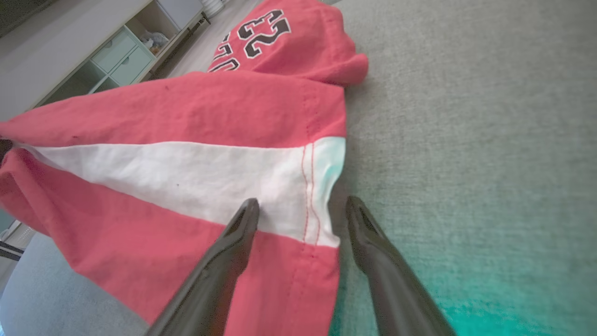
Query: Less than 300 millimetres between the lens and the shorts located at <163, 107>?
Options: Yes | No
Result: Yes
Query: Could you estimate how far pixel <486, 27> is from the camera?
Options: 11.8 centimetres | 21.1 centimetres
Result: 11.8 centimetres
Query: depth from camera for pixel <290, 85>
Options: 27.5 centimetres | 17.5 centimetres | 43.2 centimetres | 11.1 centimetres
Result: 11.1 centimetres
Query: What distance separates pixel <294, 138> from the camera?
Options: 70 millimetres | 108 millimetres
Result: 108 millimetres
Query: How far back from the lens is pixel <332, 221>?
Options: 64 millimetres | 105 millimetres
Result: 105 millimetres
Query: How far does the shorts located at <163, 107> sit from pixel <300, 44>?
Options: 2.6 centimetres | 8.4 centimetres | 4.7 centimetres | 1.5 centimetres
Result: 8.4 centimetres
